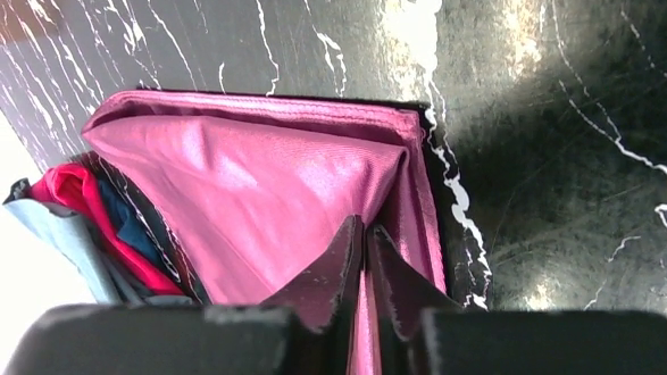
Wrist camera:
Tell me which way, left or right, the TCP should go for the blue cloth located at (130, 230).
left
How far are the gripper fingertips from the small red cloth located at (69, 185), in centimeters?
approximately 37.5 centimeters
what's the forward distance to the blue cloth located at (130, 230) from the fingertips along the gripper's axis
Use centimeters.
approximately 14.4 centimeters
